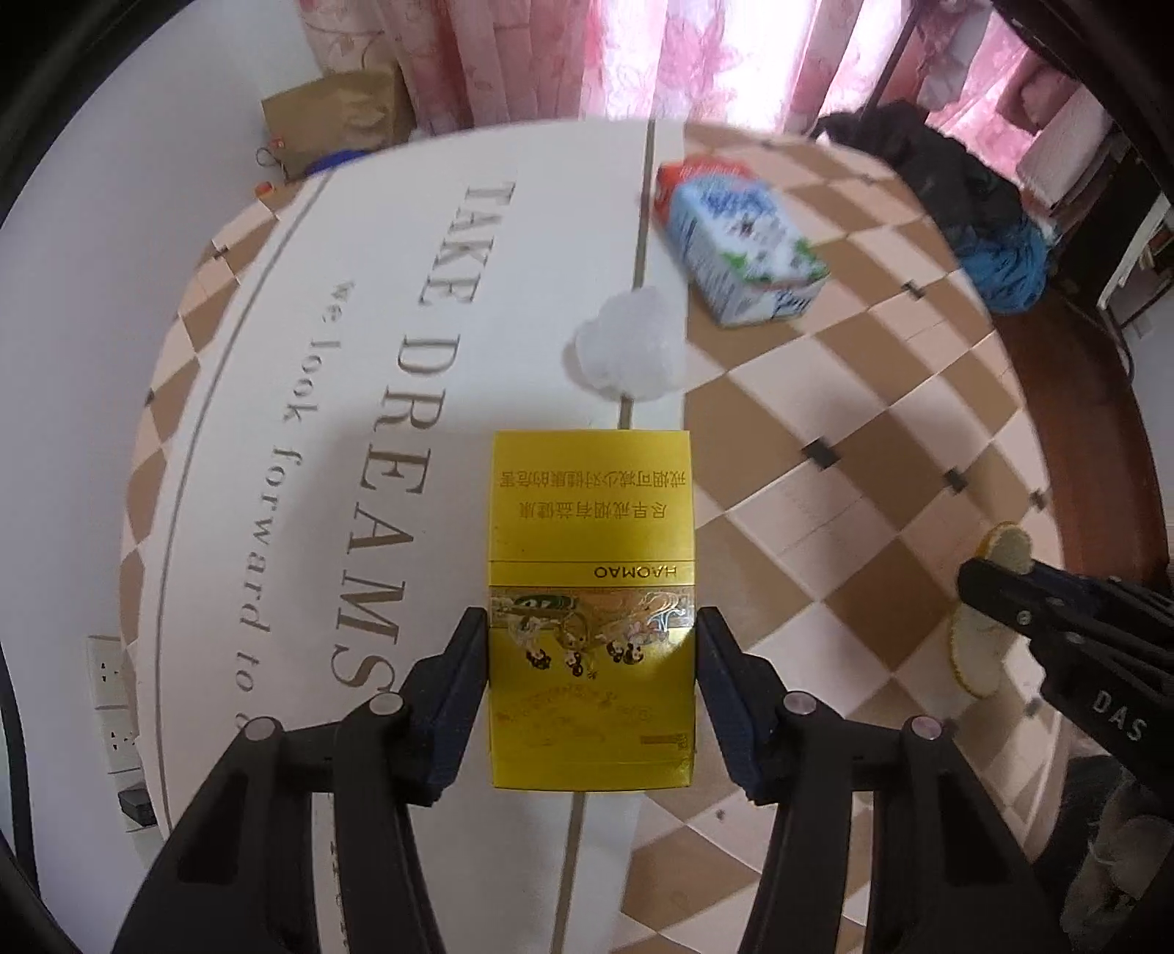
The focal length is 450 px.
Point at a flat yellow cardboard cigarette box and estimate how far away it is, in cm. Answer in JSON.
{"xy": [591, 610], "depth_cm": 10.7}
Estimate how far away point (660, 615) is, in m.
0.11
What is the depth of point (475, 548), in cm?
15.7
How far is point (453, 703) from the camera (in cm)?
7.9
